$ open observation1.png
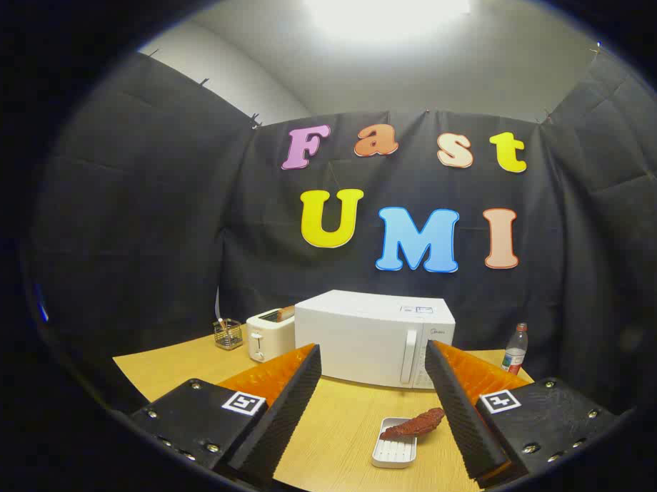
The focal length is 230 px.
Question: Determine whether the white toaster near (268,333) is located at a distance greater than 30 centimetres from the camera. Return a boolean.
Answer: True

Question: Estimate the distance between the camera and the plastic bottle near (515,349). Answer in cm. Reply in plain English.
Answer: Its depth is about 39.2 centimetres.

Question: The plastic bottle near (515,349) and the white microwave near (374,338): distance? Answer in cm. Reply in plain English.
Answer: ~37.5 centimetres

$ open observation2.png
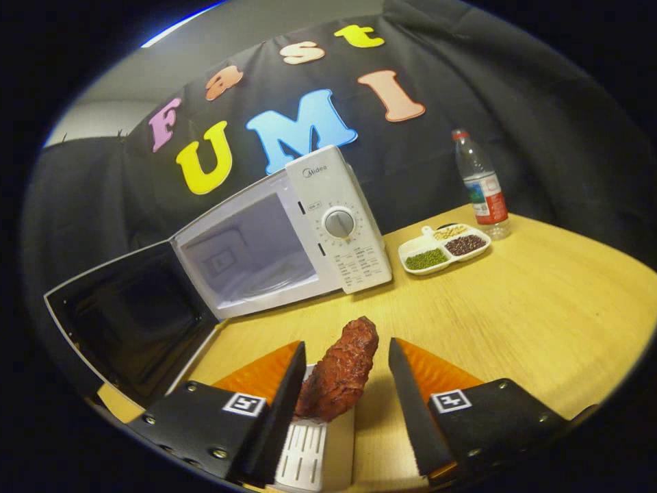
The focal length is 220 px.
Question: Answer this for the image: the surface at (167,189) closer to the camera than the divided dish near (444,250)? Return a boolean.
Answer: False

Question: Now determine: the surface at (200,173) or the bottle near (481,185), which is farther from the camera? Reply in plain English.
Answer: My answer is the surface at (200,173).

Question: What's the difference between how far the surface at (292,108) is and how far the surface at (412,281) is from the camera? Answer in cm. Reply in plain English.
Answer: It's 37.9 centimetres farther away.

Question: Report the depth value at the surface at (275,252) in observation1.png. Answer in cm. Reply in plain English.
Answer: 113.5 centimetres.

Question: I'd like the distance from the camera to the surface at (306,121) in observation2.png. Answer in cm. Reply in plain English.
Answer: Around 69.0 centimetres.

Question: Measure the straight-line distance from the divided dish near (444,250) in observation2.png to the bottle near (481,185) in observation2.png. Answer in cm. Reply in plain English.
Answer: I get 13.8 centimetres.

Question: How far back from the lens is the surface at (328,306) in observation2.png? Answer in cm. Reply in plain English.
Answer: About 34.8 centimetres from the camera.

